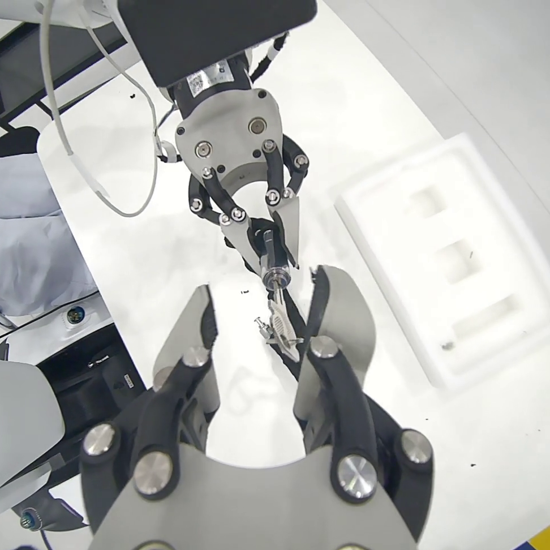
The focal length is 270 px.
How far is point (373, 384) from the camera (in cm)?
38.4
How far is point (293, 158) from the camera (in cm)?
18.4
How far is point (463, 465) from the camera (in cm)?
35.8
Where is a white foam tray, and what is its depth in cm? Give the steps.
Pixel: (473, 293)
Edges: (401, 161), (511, 362)
Size in pixels = sqrt((511 - 401)^2 + (362 - 161)^2) = 229 px
Actual size: about 31.3 cm
Depth = focal length * actual size / size in pixels = 270 * 31.3 / 229 = 36.9 cm
